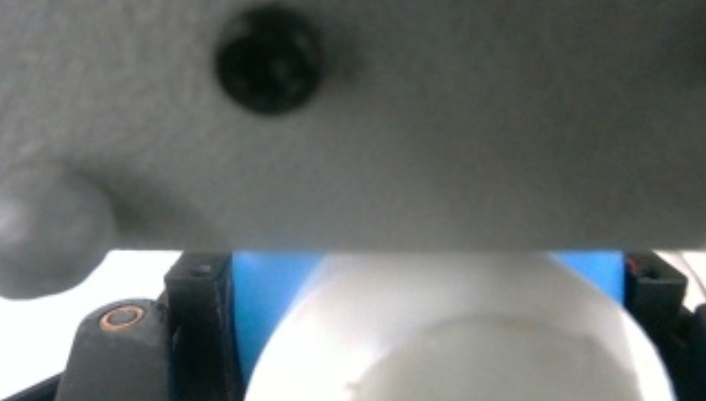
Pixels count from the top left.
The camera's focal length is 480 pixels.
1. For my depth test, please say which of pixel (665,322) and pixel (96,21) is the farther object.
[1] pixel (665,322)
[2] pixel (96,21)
[1]
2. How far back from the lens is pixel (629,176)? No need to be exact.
0.05m
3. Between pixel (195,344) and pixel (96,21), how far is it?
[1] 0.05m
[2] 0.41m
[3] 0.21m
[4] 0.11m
[1]
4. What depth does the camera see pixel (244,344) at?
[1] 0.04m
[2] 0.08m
[2]
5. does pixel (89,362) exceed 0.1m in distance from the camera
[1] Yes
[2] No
[2]
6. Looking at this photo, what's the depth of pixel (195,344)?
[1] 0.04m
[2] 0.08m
[2]
